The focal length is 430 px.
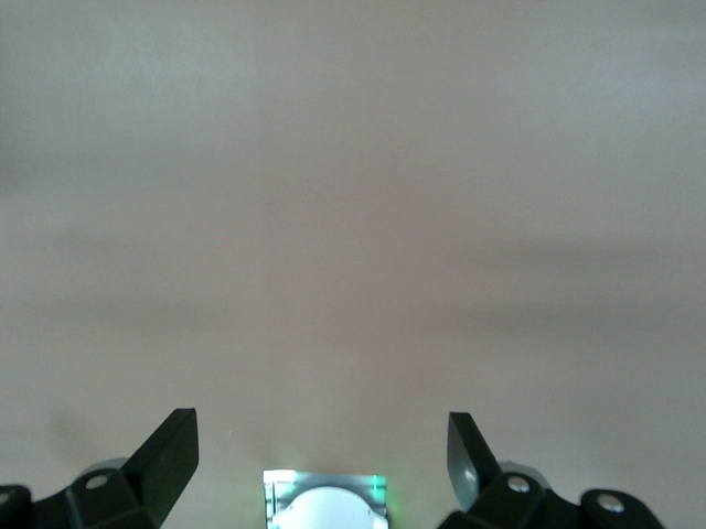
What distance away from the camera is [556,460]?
0.636 metres

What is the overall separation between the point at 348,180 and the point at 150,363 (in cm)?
39.1

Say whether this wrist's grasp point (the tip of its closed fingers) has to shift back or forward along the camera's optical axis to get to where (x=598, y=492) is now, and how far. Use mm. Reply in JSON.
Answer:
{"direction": "back", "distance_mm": 65}

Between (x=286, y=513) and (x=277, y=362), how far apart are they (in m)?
0.262

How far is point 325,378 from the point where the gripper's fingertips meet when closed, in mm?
462

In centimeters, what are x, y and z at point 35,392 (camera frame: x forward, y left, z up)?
(64.0, 48.5, -19.2)

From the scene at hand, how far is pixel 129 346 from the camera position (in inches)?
24.09

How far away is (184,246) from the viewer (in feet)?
1.857

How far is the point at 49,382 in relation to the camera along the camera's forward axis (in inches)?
24.98

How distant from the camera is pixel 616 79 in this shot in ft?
1.606

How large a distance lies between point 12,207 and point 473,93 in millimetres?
610

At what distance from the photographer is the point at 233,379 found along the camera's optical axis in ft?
2.034

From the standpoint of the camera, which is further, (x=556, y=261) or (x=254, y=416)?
(x=254, y=416)

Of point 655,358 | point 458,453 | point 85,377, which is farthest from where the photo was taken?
point 85,377

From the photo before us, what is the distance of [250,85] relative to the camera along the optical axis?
1.660 ft

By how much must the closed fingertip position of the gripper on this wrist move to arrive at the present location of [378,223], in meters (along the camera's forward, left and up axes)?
(0.383, -0.040, 0.115)

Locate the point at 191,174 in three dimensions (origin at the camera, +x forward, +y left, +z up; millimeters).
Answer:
(539, 208, 116)

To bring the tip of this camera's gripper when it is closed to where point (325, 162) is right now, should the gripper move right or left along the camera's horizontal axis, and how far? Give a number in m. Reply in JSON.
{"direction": "left", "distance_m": 0.026}

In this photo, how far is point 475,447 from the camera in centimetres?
12.2

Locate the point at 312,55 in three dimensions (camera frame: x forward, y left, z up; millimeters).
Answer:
(495, 50, 246)

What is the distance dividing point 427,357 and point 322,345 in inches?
5.81

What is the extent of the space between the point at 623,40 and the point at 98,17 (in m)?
0.603

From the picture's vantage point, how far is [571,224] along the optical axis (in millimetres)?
538

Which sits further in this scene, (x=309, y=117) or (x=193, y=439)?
(x=309, y=117)

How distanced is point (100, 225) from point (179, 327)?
6.75 inches

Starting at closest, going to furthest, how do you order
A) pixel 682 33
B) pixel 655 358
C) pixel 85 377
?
pixel 682 33 < pixel 655 358 < pixel 85 377

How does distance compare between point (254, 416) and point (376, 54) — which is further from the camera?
point (254, 416)
